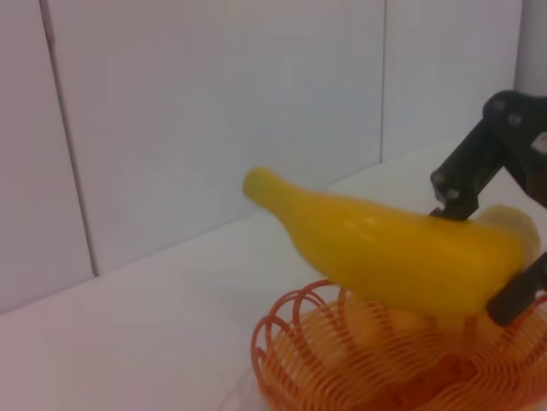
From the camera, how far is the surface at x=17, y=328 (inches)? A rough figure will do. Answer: 14 inches
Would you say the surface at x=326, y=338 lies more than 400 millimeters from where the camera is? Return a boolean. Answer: false
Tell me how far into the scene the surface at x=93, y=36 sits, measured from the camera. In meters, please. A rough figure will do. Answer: 0.37 meters
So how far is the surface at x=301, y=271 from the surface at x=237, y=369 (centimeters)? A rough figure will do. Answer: 12 centimeters
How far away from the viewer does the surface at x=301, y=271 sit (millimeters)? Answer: 417 millimeters
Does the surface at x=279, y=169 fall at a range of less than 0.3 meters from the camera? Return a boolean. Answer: false
